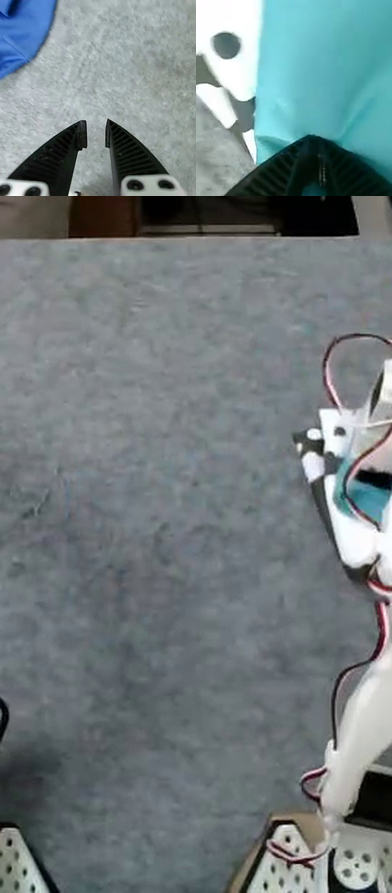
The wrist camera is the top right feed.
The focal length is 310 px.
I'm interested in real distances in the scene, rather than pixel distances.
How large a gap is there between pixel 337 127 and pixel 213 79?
0.193ft

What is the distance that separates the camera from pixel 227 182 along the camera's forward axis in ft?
0.554

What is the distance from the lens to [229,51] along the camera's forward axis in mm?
137

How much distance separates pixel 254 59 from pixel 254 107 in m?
0.022

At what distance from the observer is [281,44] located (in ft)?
0.405

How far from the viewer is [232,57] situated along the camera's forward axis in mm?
137

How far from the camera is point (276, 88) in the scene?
0.131m

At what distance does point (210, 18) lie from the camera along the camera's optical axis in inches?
5.25

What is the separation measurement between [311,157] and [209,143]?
62 millimetres

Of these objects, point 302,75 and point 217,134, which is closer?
point 302,75

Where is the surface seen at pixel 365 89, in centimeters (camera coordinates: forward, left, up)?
(12.1, -2.8, 0.3)

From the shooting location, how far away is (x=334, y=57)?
4.69 inches

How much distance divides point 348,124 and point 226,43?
0.061m

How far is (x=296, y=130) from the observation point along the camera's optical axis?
0.135 metres

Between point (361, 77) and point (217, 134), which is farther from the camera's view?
point (217, 134)

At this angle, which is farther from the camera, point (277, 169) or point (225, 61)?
point (225, 61)

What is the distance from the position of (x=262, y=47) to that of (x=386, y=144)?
63mm

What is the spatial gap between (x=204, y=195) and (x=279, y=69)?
9.0 cm

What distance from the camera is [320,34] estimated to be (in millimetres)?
117

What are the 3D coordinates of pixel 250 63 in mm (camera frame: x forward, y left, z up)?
(133, 18, 14)

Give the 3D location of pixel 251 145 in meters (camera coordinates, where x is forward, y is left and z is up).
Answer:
(0.155, 0.020, -0.023)
